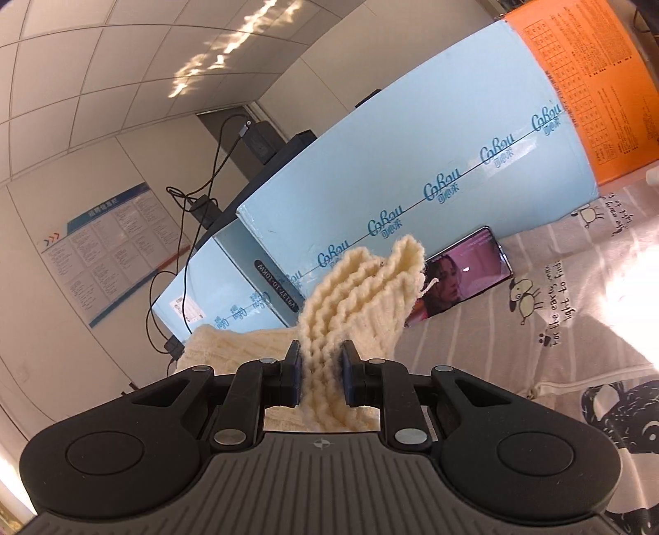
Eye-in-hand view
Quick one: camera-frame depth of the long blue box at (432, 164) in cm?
I'd estimate 33.3 cm.

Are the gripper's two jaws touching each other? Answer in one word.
No

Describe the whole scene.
A black two-jaw gripper is in front of a cream knitted item on a surface covered with printed, pinkish-grey fabric. Behind it are light blue boxes, an orange box with printed text and a phone. Black cables hang to the left, and a printed chart is on the pale wall below a tiled ceiling.

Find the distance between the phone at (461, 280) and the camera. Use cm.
35.7 cm or so.

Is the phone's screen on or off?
On, showing a picture

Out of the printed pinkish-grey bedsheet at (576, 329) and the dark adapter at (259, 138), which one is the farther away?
That would be the dark adapter.

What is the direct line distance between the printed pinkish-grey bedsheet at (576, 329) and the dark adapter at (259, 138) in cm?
Looks like 47.3 cm.

